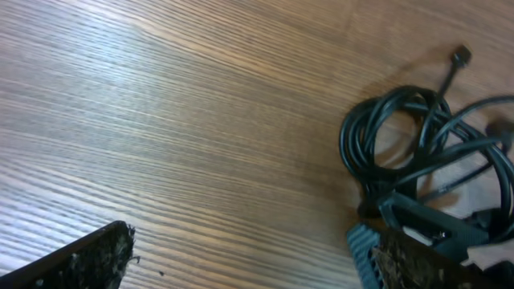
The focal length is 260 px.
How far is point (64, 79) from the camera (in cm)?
19.7
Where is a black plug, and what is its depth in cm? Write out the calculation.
Pixel: (461, 56)
Edges: (454, 65), (468, 49)
Span in pixels = sqrt((468 - 454)**2 + (65 - 49)**2) = 21 px
Real span ~ 2.0 cm
Distance from the camera = focal length * real span / span in pixels = 260 * 2.0 / 21 = 24.8 cm
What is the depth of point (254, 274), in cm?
23.5
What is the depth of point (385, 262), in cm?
8.9
